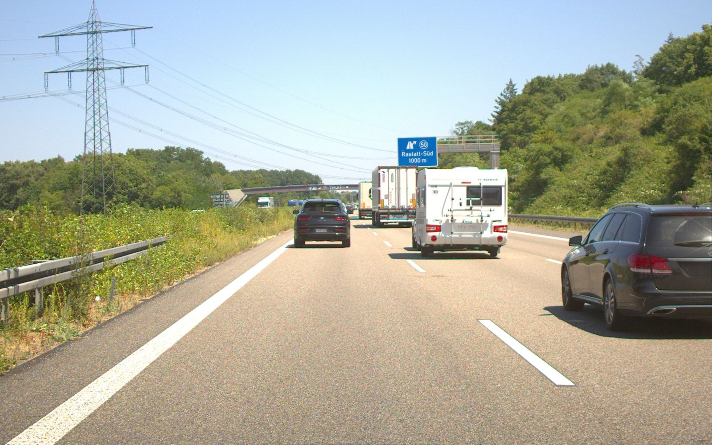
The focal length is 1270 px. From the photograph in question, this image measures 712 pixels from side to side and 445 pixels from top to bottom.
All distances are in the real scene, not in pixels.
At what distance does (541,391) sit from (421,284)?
13226mm

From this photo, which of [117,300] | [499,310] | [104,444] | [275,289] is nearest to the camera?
[104,444]

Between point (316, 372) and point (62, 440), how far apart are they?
3780 millimetres

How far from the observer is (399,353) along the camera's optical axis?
12875 mm

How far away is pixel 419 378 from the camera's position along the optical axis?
437 inches

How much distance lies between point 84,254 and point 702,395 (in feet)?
34.3

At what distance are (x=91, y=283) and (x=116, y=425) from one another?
737 centimetres

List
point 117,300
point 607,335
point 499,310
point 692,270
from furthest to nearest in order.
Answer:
point 117,300 > point 499,310 > point 607,335 > point 692,270

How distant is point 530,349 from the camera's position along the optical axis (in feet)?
43.2

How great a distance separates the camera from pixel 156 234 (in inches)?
1018

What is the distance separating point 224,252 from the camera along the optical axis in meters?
31.9

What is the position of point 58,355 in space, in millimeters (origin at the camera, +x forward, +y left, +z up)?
(12765, 2970, -1376)

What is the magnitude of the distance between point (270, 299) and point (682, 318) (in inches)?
341

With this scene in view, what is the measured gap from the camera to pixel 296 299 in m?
19.9

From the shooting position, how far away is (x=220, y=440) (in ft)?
26.9

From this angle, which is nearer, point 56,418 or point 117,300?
point 56,418

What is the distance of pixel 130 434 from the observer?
27.7ft

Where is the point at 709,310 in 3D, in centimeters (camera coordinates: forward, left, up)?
(1262, -354, -91)

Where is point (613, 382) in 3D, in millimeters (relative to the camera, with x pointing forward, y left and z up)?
(10846, -2216, -1393)

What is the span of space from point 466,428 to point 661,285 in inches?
202

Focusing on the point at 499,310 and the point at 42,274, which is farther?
the point at 499,310

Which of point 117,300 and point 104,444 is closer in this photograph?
point 104,444

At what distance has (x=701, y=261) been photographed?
41.7ft
